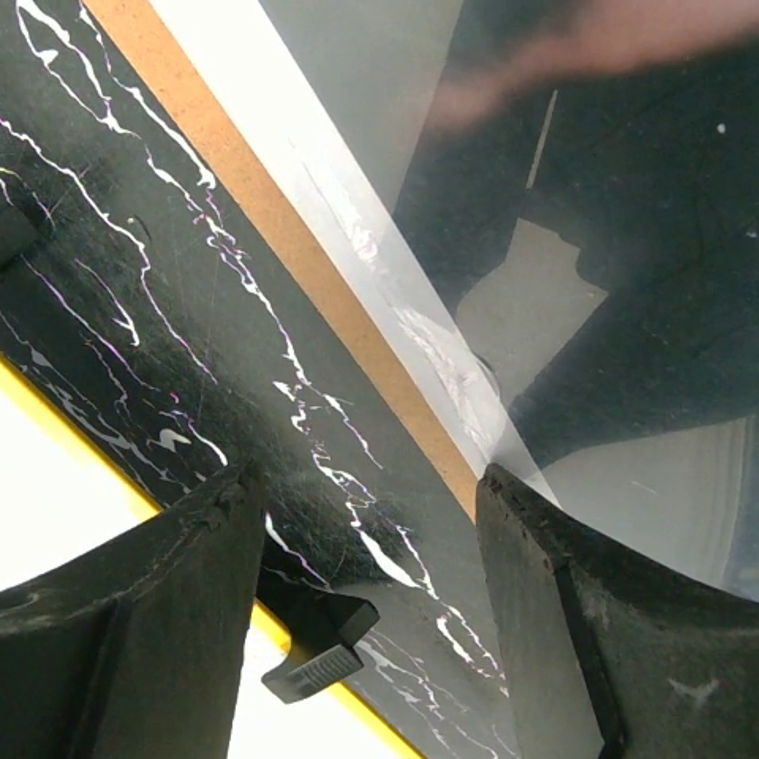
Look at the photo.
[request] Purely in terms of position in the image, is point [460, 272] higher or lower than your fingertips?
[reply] higher
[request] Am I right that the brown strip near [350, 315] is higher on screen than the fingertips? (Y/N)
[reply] Y
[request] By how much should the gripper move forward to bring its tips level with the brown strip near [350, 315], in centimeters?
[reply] about 1.5 cm
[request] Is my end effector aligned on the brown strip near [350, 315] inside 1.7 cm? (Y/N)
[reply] N
